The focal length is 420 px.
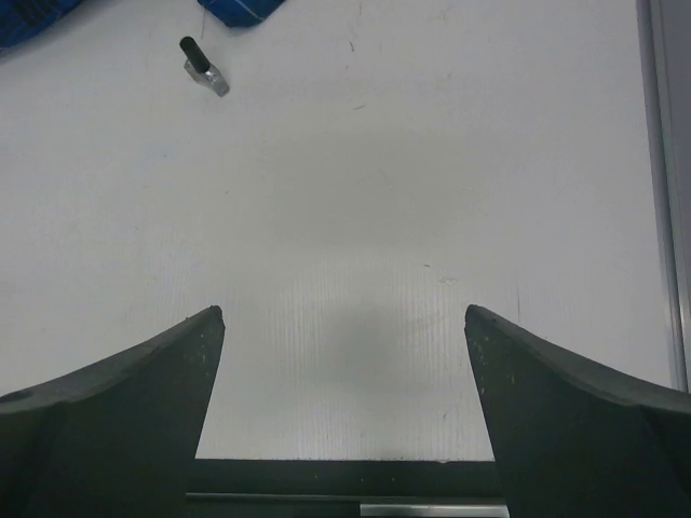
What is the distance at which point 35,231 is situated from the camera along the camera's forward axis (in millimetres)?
432

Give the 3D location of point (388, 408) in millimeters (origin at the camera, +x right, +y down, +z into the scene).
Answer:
(39, 135, 394)

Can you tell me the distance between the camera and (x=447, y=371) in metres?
0.39

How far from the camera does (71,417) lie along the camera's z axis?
0.224 feet

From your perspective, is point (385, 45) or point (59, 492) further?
point (385, 45)

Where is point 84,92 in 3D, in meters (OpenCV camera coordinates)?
(-0.280, -0.184, 0.446)

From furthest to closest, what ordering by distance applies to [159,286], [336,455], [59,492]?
[159,286] > [336,455] > [59,492]

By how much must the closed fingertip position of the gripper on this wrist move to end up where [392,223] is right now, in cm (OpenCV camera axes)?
(4.6, -5.7, 26.3)

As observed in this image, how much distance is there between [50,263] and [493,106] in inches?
18.83

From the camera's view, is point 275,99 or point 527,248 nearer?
point 527,248

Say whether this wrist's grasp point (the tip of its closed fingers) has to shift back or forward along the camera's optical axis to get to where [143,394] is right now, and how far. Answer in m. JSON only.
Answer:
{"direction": "back", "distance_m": 0.058}

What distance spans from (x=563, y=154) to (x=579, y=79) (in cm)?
8.1

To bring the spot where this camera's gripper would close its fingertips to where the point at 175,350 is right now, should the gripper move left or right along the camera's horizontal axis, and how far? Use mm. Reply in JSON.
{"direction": "left", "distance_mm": 43}

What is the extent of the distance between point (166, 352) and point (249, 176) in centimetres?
34.5

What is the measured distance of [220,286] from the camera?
0.41m

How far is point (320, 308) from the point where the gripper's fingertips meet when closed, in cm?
26.0

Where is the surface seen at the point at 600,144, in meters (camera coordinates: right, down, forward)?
(0.250, -0.118, 0.410)

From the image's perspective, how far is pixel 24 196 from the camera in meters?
0.44

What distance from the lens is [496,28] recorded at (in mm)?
429

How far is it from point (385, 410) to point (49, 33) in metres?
0.53

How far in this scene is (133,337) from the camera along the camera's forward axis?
1.359 ft

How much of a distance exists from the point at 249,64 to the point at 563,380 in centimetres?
45.0

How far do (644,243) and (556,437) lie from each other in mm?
400

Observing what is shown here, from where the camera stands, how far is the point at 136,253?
423mm

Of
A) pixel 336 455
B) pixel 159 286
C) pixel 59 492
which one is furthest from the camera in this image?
pixel 159 286

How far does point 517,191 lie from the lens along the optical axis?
40.9 cm

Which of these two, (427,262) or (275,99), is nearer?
(427,262)
